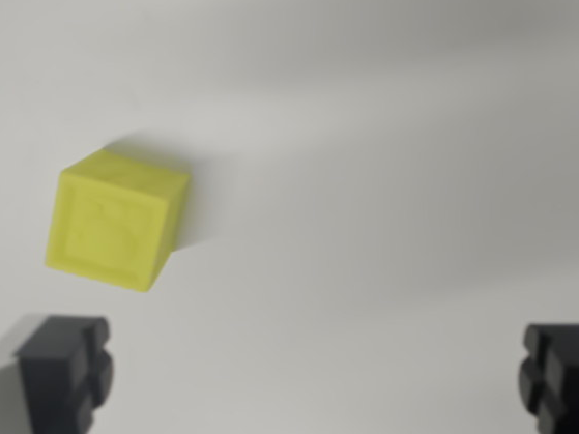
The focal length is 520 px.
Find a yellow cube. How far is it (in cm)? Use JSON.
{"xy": [118, 204], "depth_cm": 26.8}
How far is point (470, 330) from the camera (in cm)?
34.8
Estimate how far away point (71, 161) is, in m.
0.31
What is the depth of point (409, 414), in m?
0.36
